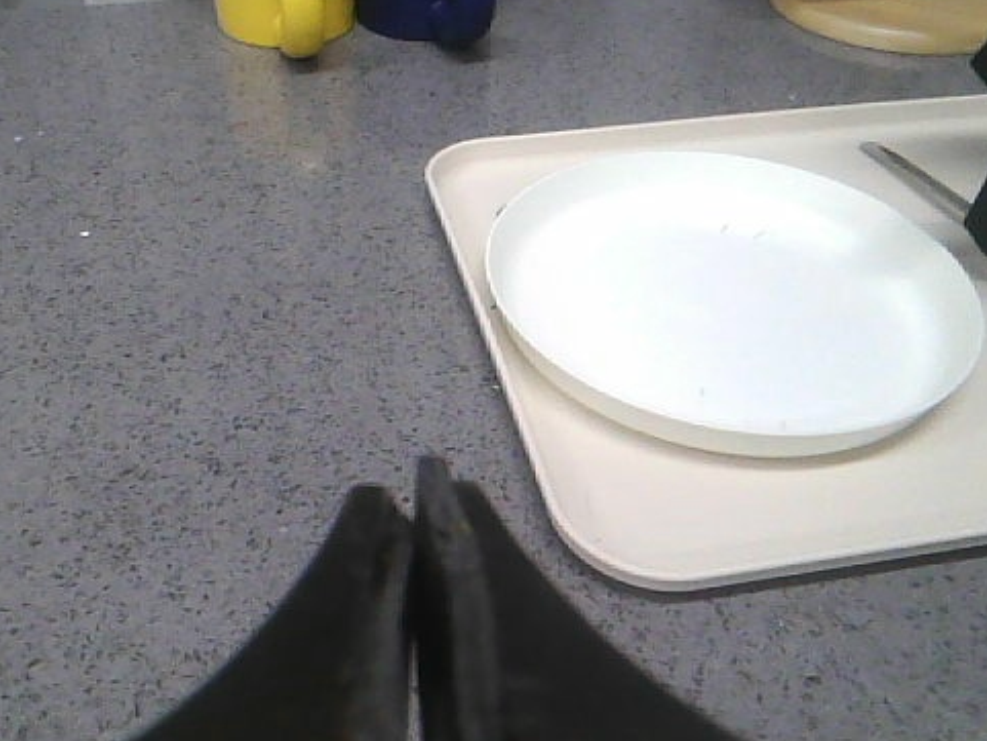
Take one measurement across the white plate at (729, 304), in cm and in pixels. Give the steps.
Physical size ≈ 18.2 cm
Opposite edges: (487, 250), (976, 358)
Size in the image = √((976 − 487)² + (358 − 250)²) = 501 px
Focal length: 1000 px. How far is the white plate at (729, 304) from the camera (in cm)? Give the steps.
Distance from the camera = focal length × physical size ÷ size in the image = 1000 × 18.2 ÷ 501 = 36.3 cm
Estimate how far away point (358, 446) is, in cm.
34.6
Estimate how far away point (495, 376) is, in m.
0.374
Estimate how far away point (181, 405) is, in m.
0.362
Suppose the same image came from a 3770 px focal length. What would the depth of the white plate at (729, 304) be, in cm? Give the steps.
Distance from the camera = focal length × physical size ÷ size in the image = 3770 × 18.2 ÷ 501 = 137.0 cm
